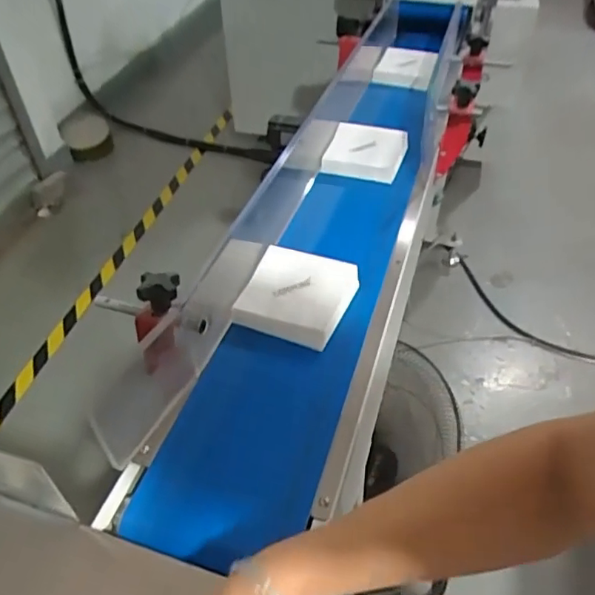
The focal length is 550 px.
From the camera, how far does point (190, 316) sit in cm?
57.1

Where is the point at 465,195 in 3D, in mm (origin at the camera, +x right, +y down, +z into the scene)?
(676, -413, 2229)

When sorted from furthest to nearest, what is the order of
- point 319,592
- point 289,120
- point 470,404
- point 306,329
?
point 470,404
point 289,120
point 306,329
point 319,592

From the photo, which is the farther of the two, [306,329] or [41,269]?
[41,269]

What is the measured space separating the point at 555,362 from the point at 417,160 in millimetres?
967

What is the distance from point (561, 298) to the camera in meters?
1.917

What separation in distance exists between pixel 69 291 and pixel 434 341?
152.2cm

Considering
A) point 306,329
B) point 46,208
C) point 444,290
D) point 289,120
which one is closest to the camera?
point 306,329

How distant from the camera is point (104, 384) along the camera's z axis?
1707mm

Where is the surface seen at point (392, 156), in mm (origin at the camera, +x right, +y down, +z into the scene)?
(156, -232, 909)

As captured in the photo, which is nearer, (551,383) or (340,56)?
(340,56)

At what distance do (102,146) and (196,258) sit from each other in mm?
886

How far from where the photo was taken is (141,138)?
2538 millimetres

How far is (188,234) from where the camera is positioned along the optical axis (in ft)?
6.831

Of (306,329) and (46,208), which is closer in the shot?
(306,329)

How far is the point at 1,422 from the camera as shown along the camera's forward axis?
5.298 ft

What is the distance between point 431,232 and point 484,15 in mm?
752

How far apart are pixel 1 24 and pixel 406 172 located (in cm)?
179.2

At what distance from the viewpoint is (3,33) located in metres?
2.015

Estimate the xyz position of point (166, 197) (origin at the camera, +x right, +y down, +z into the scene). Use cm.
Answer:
(-58.6, -44.7, 246.7)

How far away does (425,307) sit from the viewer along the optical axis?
5.671 feet

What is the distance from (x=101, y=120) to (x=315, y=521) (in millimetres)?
2368

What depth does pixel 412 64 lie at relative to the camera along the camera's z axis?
3.543 ft
